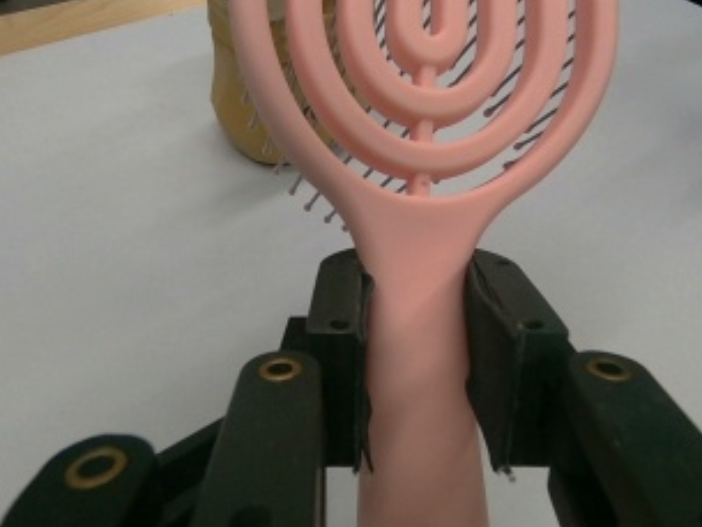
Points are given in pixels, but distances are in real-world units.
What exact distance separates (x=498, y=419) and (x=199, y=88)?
28.8cm

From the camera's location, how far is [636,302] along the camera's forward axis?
227 millimetres

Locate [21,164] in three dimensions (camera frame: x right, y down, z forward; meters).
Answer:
(-0.167, -0.050, 0.254)

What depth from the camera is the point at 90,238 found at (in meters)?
0.229

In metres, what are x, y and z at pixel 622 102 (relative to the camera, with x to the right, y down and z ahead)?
(0.181, -0.107, 0.326)

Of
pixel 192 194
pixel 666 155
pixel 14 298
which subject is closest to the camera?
pixel 14 298

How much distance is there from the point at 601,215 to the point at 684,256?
0.144 feet

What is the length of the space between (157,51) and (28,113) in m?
0.090

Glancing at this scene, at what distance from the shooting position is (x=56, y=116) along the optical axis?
0.280m

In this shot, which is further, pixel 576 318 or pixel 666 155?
pixel 666 155

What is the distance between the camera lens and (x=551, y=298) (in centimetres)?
22.5

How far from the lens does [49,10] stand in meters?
0.385

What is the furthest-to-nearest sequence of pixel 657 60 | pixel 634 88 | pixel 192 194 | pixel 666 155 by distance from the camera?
1. pixel 657 60
2. pixel 634 88
3. pixel 666 155
4. pixel 192 194

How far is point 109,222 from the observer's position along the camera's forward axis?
9.26 inches

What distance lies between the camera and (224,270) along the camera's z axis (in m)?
0.222

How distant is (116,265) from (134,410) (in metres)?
0.070

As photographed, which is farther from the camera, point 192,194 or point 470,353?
point 192,194

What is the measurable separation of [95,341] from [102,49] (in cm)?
22.0

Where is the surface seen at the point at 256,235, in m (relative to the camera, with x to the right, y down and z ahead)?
(-0.044, -0.013, 0.236)

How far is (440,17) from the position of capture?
0.262 feet

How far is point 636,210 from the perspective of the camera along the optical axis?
26.4 cm

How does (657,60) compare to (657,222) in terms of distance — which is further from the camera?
(657,60)

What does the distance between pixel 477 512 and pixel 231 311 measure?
0.148m
